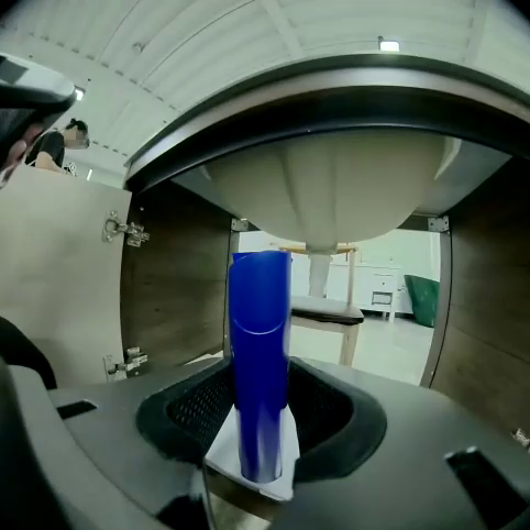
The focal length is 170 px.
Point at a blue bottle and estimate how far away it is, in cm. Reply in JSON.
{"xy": [260, 353], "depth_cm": 8.4}
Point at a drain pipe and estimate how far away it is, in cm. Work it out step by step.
Location: (321, 271)
Edge pixels: (319, 253), (319, 296)
Size in the image = 296 − 253 = 43 px
Actual size ≈ 8.8 cm
Depth = focal length × actual size ÷ size in the image = 170 × 8.8 ÷ 43 = 34.8 cm
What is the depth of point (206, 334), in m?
0.536
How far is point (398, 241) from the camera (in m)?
2.229
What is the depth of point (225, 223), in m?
0.586
